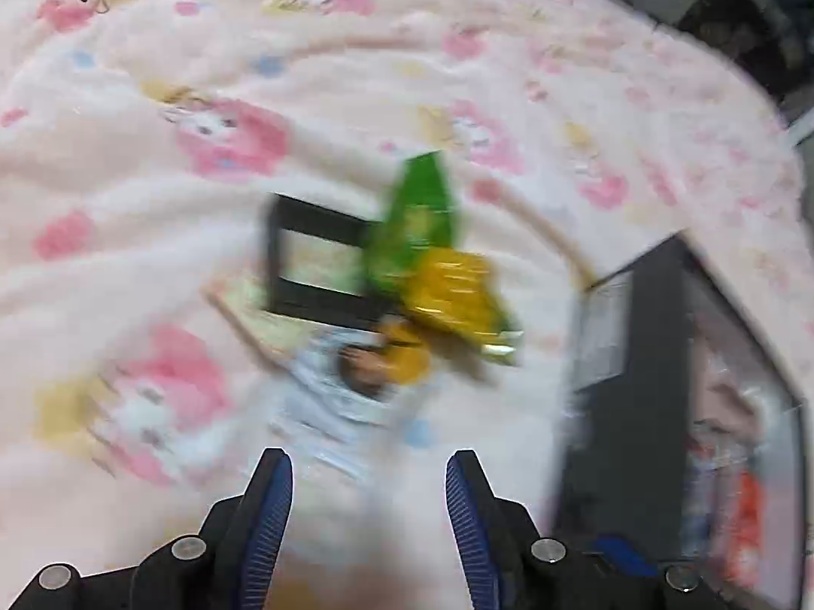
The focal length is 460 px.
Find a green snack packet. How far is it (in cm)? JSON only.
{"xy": [420, 219], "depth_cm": 25.9}
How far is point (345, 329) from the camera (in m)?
0.244
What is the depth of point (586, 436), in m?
0.273
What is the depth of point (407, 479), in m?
0.225
